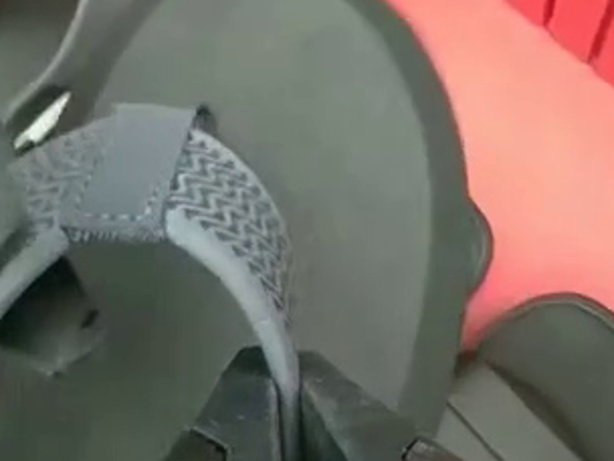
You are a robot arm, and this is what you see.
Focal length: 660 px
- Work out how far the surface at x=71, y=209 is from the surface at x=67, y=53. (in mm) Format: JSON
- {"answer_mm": 265}
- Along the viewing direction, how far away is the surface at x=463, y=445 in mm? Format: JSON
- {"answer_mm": 301}
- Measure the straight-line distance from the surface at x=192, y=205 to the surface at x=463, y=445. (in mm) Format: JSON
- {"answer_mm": 242}
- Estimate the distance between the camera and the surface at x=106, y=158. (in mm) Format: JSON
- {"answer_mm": 106}
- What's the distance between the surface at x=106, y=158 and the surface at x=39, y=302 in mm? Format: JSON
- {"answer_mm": 27}
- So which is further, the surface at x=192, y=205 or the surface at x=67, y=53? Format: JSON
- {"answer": "surface at x=67, y=53"}
